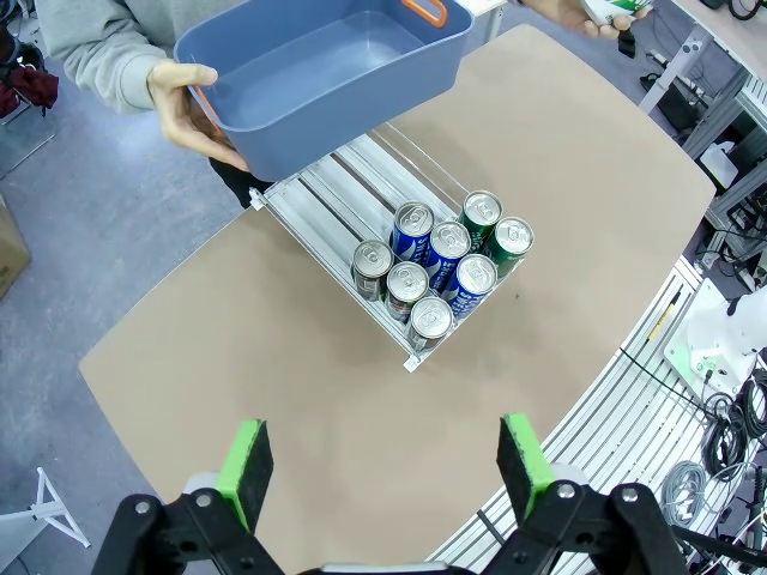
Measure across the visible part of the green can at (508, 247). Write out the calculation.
Real size ≈ 5.2 cm
Edges: (490, 236), (524, 257)
Size in pixels = √((524 − 490)² + (257 − 236)²) = 40 px
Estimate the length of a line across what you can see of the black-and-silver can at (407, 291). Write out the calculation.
Real size ≈ 4.7 cm
Edges: (388, 277), (419, 300)
Size in pixels = √((419 − 388)² + (300 − 277)²) = 39 px
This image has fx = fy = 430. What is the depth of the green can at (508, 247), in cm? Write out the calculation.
Distance = focal length × real size / size in pixels = 430 × 5.2 / 40 = 55.9 cm
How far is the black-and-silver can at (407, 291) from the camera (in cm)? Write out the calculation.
Distance = focal length × real size / size in pixels = 430 × 4.7 / 39 = 51.8 cm
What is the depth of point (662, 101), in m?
1.889
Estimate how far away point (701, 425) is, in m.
0.729
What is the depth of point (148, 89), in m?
0.409
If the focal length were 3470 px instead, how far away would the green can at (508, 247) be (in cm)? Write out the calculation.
Distance = focal length × real size / size in pixels = 3470 × 5.2 / 40 = 451.1 cm
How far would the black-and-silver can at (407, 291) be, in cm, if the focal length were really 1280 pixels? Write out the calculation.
Distance = focal length × real size / size in pixels = 1280 × 4.7 / 39 = 154.3 cm
